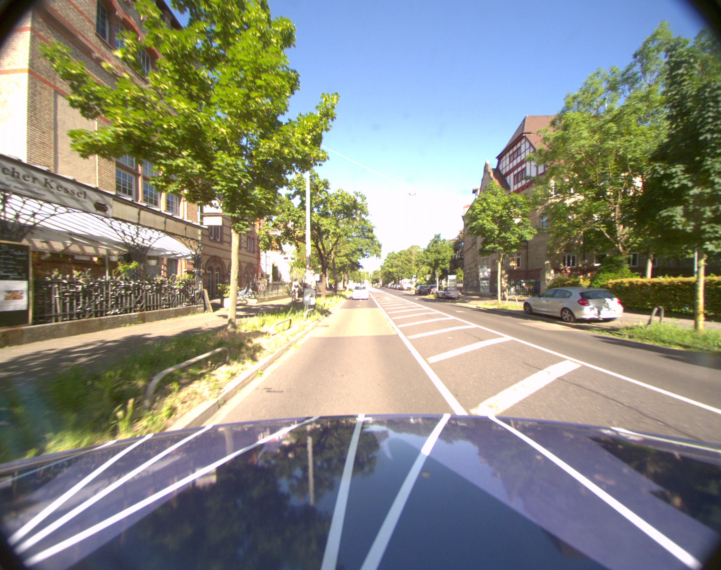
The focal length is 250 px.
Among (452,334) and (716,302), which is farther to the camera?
(716,302)

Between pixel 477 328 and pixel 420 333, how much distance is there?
8.01 feet

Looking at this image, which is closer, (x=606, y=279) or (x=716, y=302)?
(x=716, y=302)

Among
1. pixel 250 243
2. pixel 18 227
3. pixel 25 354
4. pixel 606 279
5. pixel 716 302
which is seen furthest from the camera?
pixel 250 243

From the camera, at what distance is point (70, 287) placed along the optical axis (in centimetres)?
606

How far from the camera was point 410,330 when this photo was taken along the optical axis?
891cm

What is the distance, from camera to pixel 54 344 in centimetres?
563

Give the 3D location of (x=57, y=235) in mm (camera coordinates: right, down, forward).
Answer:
(-7240, -1233, 6027)

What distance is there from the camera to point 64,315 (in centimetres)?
596

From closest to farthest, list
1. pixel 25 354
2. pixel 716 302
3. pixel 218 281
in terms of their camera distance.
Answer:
pixel 25 354 < pixel 716 302 < pixel 218 281

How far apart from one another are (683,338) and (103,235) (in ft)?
55.4

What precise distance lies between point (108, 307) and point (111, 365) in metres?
4.65

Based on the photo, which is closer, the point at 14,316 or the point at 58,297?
the point at 14,316

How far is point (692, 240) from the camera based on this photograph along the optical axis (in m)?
6.80

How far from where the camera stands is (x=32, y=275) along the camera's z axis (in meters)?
5.49

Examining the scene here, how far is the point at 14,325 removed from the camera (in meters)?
5.07

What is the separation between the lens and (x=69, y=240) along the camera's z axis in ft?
20.0

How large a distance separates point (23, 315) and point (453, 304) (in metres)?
21.0

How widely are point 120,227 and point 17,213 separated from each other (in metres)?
2.79

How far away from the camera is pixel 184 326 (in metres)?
8.32

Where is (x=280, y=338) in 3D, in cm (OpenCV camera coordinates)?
(-217, 135, 671)

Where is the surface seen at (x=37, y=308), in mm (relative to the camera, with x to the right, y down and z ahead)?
(-7009, 444, 5475)

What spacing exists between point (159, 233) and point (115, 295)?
2.56 m
